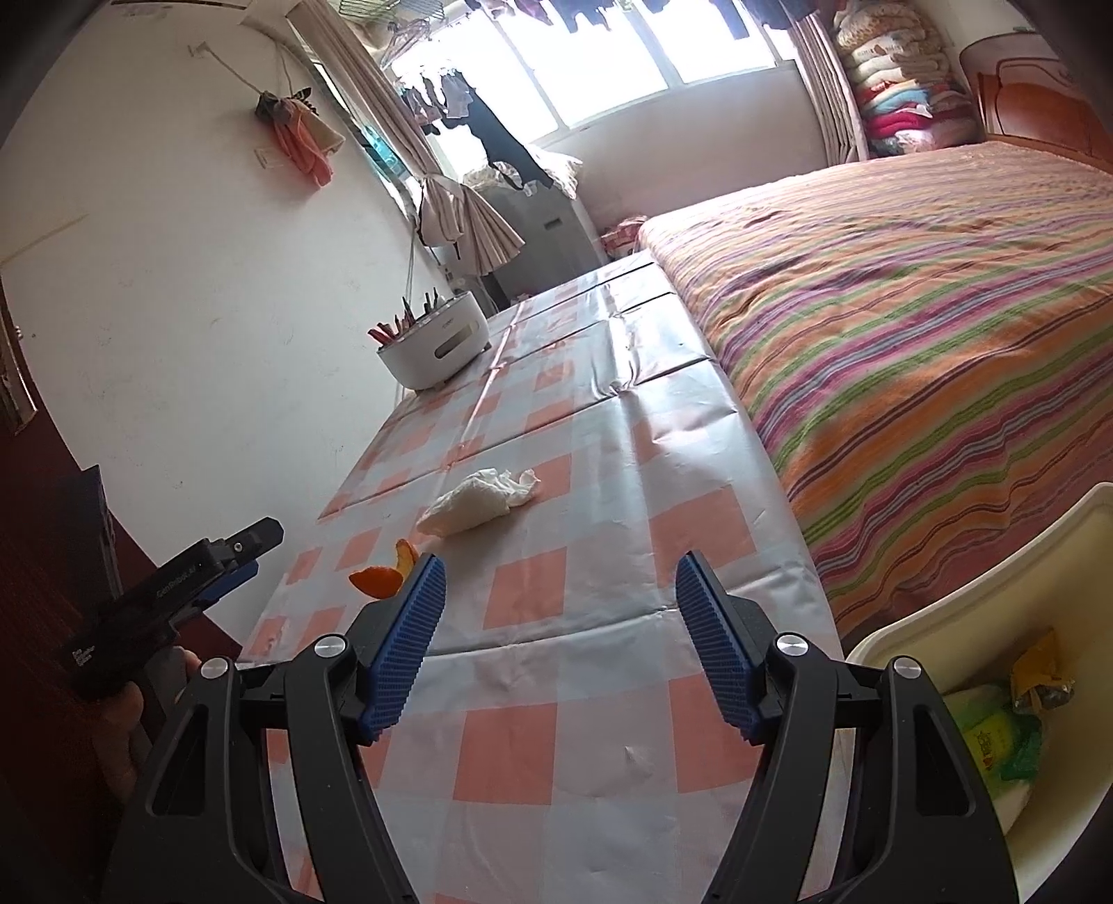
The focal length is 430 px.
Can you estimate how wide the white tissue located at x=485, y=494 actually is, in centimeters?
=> It measures about 3.9 cm.
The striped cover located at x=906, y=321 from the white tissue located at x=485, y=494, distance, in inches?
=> Just about 15.2 in.
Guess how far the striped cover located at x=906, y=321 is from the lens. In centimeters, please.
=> 26.2 cm or so.
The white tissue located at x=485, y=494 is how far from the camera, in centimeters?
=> 32.8 cm, roughly.
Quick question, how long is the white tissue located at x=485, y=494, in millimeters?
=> It comes to about 107 mm.
